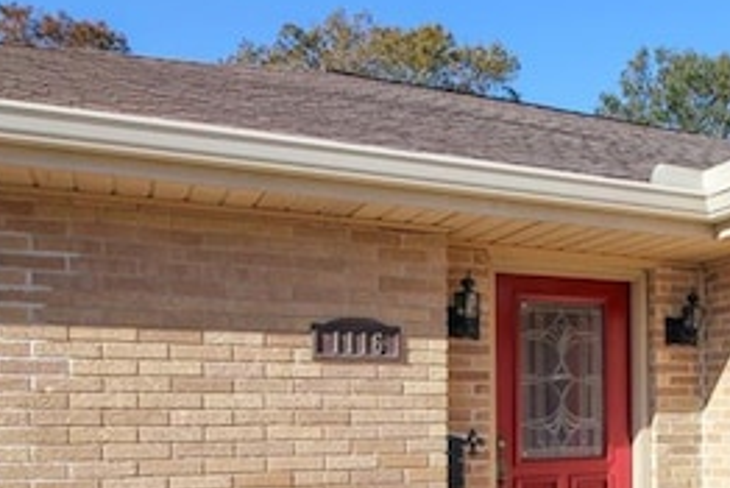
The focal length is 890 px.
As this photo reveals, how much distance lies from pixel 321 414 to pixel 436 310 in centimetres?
83

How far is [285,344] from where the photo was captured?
4605mm

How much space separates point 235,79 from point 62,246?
247 centimetres

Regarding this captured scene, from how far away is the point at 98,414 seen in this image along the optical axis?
14.1 ft

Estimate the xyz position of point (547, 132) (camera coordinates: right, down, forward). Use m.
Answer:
(1.33, -0.80, 6.46)

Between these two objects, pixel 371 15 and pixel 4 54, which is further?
pixel 371 15

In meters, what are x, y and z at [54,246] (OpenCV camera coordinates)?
(-1.37, 0.04, 4.41)

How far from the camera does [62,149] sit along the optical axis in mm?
4008

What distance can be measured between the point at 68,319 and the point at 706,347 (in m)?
3.81

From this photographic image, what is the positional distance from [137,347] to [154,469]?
0.58 m

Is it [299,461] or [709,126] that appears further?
[709,126]

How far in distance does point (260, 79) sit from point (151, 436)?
10.4 ft

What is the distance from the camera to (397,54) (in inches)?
899

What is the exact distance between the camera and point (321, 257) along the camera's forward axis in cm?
474

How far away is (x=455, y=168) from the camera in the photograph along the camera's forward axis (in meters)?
4.36

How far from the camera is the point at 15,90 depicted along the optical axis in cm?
483

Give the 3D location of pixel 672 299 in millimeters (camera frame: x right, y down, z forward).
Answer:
(2044, 352, 5656)

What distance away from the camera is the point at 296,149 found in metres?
4.17

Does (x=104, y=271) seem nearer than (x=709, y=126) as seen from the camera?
Yes

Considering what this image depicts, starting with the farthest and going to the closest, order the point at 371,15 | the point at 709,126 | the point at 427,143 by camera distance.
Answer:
the point at 709,126 → the point at 371,15 → the point at 427,143

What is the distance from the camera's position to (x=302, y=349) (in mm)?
4628

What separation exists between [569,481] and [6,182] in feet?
11.5

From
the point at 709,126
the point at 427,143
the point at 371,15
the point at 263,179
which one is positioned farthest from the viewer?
the point at 709,126
